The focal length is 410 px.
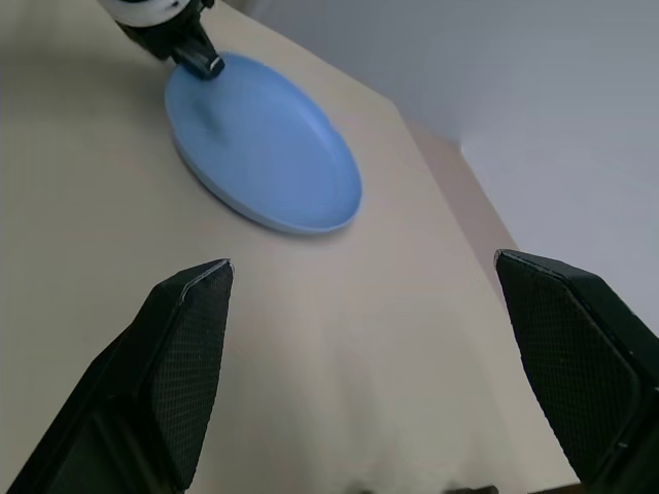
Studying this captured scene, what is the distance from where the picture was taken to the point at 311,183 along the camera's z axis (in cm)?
37.2

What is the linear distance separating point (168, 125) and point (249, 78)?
0.129m

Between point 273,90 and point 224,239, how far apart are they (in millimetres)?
210

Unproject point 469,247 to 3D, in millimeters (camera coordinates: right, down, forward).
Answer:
(196, 0, 550)

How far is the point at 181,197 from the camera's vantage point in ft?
0.891

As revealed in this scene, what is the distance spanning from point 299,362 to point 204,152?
6.42 inches

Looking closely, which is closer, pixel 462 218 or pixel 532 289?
pixel 532 289

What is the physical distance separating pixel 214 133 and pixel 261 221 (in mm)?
81

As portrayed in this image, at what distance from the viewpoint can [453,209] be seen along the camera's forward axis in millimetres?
598

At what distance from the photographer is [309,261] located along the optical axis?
31.9cm

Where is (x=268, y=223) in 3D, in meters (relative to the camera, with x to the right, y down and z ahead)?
(-0.041, -0.018, 0.305)

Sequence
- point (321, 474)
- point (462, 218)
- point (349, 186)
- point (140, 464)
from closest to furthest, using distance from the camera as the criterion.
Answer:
point (140, 464), point (321, 474), point (349, 186), point (462, 218)

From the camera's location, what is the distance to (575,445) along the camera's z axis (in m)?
0.071

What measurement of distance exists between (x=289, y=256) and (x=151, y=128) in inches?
5.31

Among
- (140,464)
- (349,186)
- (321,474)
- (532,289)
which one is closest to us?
(140,464)

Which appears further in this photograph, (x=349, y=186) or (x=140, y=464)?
(x=349, y=186)

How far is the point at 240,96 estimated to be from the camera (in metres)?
0.375

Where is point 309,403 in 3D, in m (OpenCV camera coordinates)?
(-0.009, 0.095, 0.246)

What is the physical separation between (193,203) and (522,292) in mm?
232

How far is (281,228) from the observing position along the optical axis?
0.313 metres

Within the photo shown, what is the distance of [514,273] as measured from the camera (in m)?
0.093

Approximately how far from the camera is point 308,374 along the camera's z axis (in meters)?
0.258

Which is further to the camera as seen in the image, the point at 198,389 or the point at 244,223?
the point at 244,223
